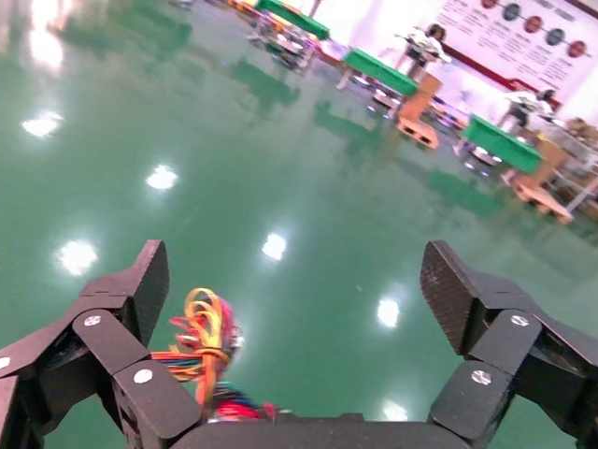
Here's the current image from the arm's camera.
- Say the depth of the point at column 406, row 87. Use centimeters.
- 465.3 cm.
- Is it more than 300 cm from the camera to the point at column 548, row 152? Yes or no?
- Yes.
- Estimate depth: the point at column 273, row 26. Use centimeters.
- 507.7 cm.
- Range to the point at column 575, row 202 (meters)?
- 5.359 m.
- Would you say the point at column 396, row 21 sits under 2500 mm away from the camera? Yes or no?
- No.
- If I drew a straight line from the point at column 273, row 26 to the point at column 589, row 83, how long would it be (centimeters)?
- 423.3 cm.
